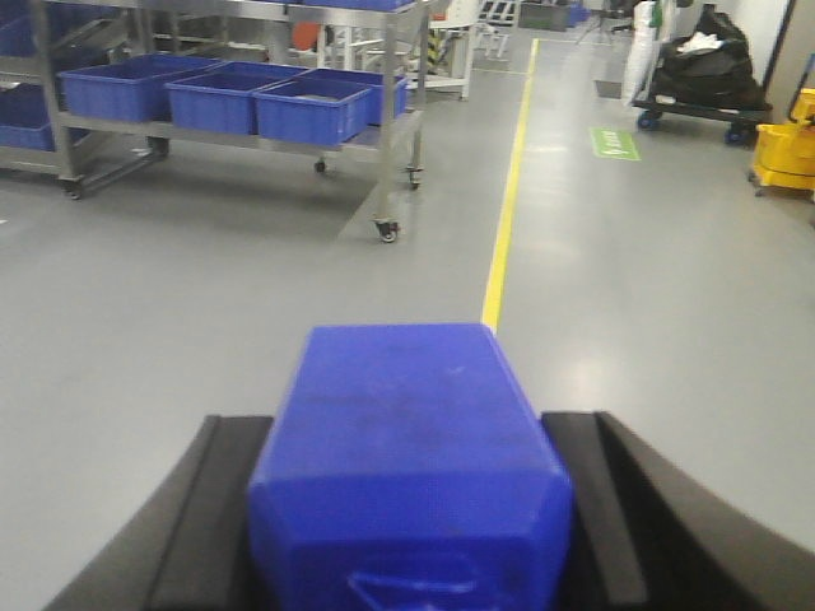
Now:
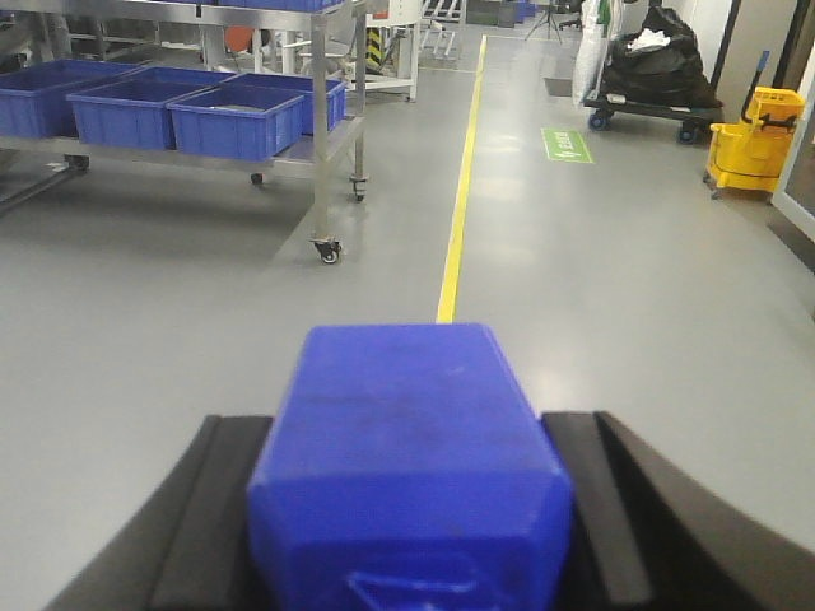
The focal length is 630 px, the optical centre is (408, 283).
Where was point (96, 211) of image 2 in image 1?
[179, 191]
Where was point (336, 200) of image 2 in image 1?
[394, 187]
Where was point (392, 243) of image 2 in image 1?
[445, 227]
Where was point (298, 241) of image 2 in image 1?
[359, 222]
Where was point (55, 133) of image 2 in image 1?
[151, 117]
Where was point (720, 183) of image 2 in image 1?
[764, 182]
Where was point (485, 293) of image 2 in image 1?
[531, 273]
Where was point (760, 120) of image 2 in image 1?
[806, 120]
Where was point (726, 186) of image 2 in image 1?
[770, 184]
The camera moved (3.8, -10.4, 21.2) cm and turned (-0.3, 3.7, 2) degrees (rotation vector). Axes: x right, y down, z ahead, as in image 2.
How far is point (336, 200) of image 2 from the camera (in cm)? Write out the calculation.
Same point in image 1: (394, 187)
Lens distortion: small
With the camera's turn undone = (394, 187) rotated by (0.3, -3.7, -2) degrees = (350, 185)
Disparity in y = 185 - 200 = -15 px
Pixels from centre = 185 - 283 = -98 px
Depth = (focal length * move down - pixels from centre * move ahead) / disparity = (630 * (-10.4) - (-98) * 21.2) / (-15) = (-6552 - (-2077.6)) / (-15) = -4474.4 / (-15) = 298.3 cm
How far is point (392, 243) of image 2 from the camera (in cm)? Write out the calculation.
Same point in image 1: (445, 227)
Lens distortion: small
With the camera's turn undone = (445, 227) rotated by (0.3, -3.7, -2) degrees = (402, 223)
Disparity in y = 223 - 243 = -20 px
Pixels from centre = 223 - 283 = -60 px
Depth = (focal length * move down - pixels from centre * move ahead) / disparity = (630 * (-10.4) - (-60) * 21.2) / (-20) = (-6552 - (-1272)) / (-20) = -5280 / (-20) = 264.0 cm
